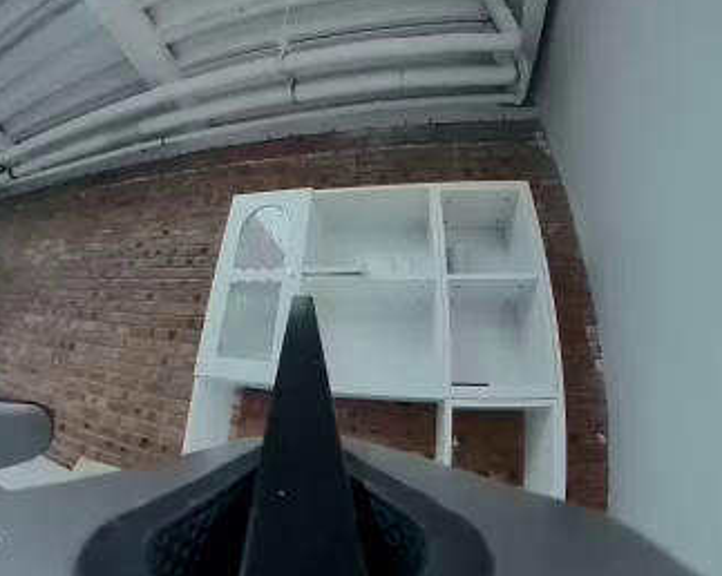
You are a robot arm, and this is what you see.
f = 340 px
Q1. Would you say the spot at 166,456 lies more than 0.6 m from where the camera is? (yes/no)
A1. Yes

Q2. quick q: the spot at 291,396 farther from cam than the spot at 226,94? (yes/no)
A2. No

Q3. In this image, is the spot at 182,1 over 0.5 m away from the camera? (yes/no)
A3. Yes

Q4. The spot at 175,237 further away than the spot at 483,289? (yes/no)
A4. Yes

Q5. Give me the range from the camera to the spot at 421,112. Reply in plain English.
A5. I'd say 1.569 m.

Q6. Measure how far the spot at 175,237 and the spot at 291,396 are from each other. Reply in plain English.
A6. They're about 1.667 m apart.

